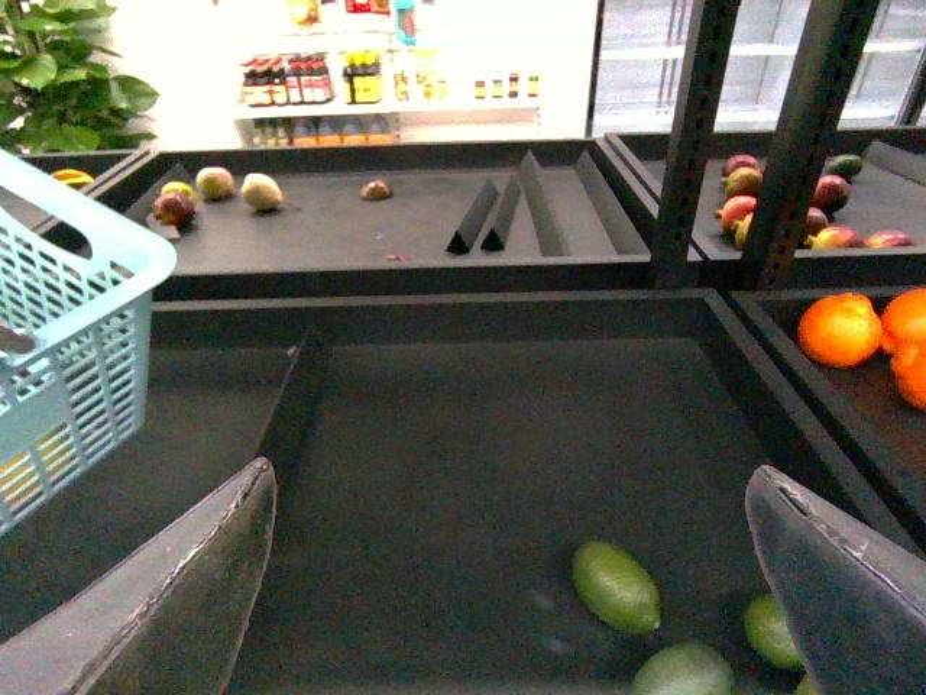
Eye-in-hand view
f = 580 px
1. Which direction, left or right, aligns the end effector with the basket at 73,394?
left
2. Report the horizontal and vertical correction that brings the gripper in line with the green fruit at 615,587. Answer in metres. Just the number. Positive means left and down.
[-0.118, 0.336]
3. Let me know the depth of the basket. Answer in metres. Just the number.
0.399
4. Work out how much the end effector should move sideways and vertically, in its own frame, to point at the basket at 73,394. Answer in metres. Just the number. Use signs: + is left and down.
[0.282, 0.154]
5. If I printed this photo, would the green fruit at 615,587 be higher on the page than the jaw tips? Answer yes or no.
no
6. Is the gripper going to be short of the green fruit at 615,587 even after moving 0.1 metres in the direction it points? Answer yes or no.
yes
